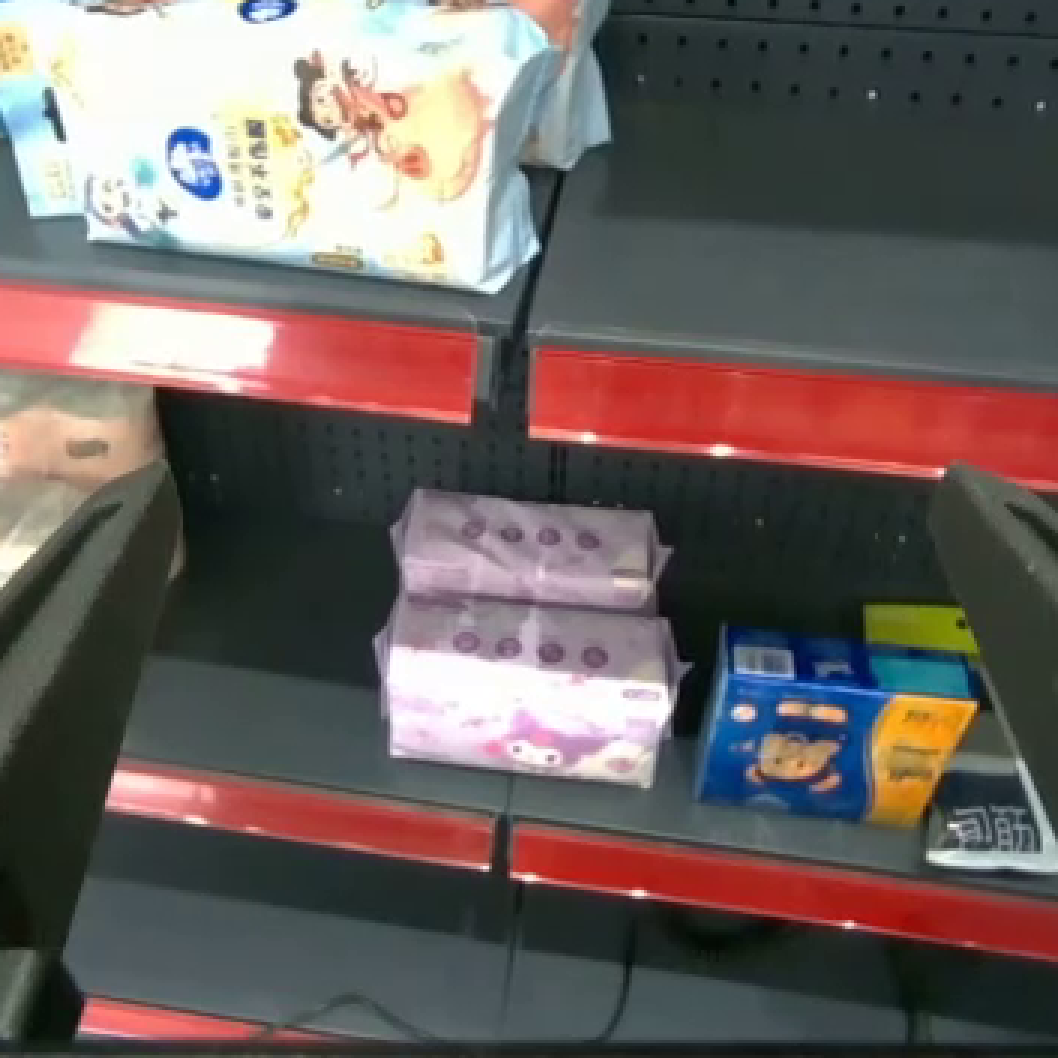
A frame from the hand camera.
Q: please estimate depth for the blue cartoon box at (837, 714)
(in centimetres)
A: 63.0
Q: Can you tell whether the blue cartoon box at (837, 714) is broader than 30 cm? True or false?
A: False.
